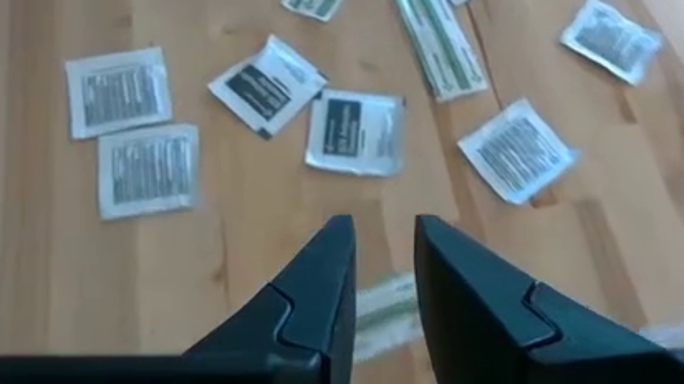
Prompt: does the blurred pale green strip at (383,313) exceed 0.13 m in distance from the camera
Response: Yes

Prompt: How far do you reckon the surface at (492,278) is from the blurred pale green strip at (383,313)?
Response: Approx. 0.215 m

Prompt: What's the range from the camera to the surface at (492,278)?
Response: Approx. 0.078 m

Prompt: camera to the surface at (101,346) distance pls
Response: Approx. 0.271 m

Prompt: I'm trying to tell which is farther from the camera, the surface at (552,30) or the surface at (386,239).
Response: The surface at (552,30)

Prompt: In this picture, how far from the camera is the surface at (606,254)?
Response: Approx. 0.307 m

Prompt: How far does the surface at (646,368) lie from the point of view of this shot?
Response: Approx. 0.042 m

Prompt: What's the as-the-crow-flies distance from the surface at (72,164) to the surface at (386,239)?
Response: Approx. 0.180 m

